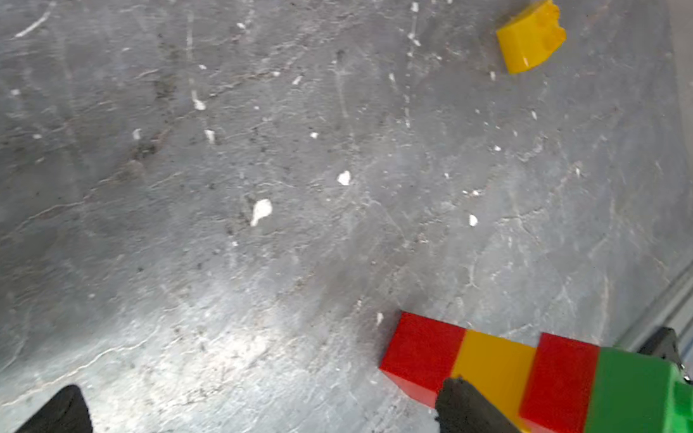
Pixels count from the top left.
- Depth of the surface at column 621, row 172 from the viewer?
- 457 mm.
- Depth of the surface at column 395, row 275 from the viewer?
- 241 mm.
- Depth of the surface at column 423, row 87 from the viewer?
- 257 mm.
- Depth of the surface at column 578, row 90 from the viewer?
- 398 mm.
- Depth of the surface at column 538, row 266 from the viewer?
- 345 mm.
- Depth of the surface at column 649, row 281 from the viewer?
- 497 mm.
